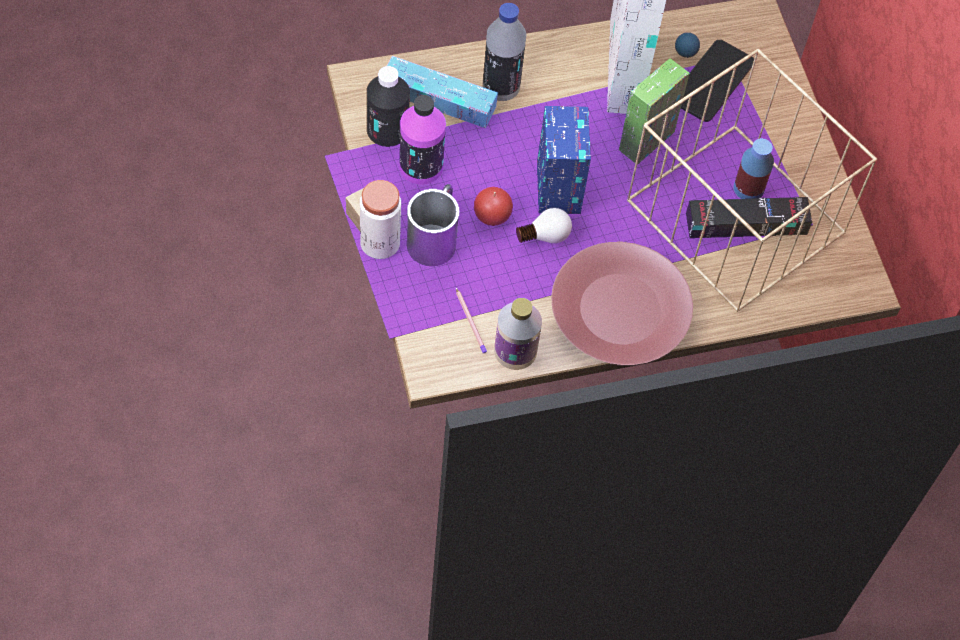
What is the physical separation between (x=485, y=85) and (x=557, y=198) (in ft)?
0.842

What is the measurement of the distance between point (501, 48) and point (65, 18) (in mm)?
1540

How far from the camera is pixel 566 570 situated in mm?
2724

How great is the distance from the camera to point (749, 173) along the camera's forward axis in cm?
277.0

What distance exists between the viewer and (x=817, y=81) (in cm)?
319.6

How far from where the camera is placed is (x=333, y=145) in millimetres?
3843

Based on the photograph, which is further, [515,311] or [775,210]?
[775,210]

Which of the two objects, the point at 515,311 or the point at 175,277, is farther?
the point at 175,277

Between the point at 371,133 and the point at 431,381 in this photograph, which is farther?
the point at 371,133

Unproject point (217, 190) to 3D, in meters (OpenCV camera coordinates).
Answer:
(-0.552, -0.272, 3.771)

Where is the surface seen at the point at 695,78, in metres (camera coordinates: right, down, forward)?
(0.353, -0.395, 2.935)

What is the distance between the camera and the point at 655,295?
2732 mm

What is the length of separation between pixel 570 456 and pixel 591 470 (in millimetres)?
70

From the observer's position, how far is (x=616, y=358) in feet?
8.716

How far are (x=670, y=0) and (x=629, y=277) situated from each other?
1513 millimetres

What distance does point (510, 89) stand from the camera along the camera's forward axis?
2.881 metres

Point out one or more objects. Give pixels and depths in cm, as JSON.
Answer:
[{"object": "pencil", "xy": [471, 321], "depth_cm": 268.9}]

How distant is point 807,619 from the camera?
10.665 ft
